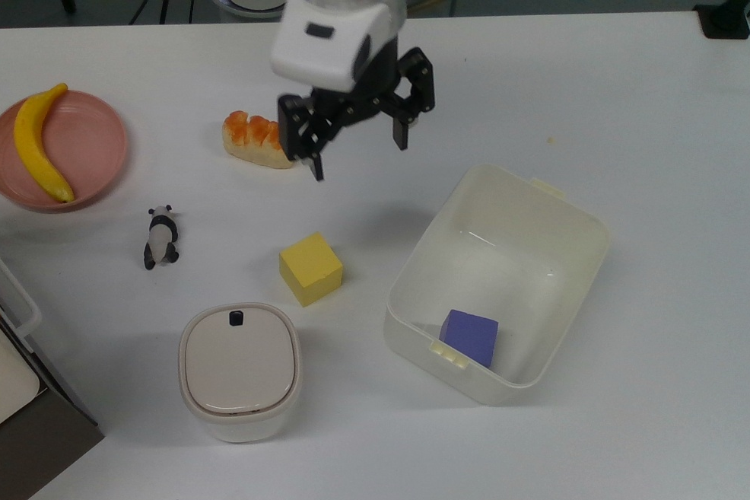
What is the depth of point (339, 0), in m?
0.481
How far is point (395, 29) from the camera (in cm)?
52.0
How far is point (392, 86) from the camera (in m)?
0.608
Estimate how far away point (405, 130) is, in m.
0.663
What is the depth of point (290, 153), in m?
0.628
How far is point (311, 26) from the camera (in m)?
0.491
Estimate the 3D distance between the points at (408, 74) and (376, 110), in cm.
4.2
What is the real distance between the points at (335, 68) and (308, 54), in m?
0.023
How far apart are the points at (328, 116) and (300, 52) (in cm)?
12.5
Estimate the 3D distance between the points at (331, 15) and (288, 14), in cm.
3.3
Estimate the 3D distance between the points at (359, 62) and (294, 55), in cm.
4.8
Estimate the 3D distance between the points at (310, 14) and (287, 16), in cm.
1.7
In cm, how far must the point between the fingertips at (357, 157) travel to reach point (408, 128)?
5.7
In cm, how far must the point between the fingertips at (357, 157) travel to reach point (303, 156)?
6.1
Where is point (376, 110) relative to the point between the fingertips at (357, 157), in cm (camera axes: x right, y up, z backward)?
1.4, 3.2, 6.1
